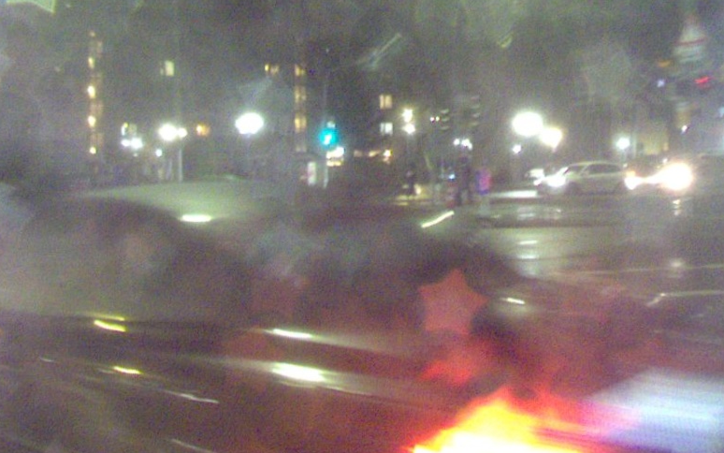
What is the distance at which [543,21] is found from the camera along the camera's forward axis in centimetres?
5401

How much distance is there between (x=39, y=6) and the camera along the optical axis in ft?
126

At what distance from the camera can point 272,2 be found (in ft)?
247

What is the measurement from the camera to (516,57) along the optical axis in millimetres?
60511

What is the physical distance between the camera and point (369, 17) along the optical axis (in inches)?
3004

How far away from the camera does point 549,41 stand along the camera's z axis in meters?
53.9

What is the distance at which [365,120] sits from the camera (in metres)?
55.4

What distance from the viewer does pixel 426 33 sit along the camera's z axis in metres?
74.2

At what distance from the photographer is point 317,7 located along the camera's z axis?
76.6 meters
